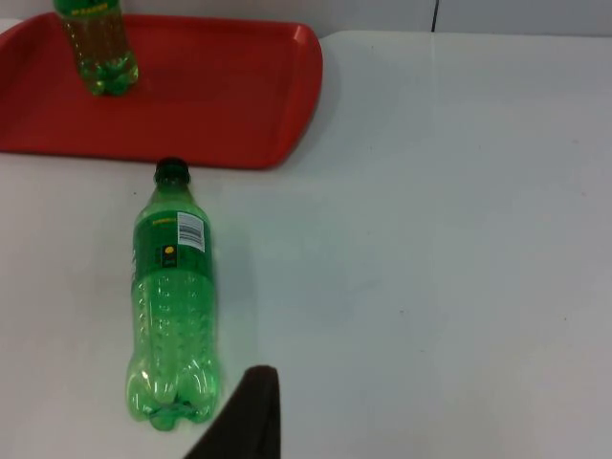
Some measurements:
For the bottle near <173, 384>, the width is six centimetres.
The distance between the lens and the red tray near <224, 96> is sixty-five centimetres.
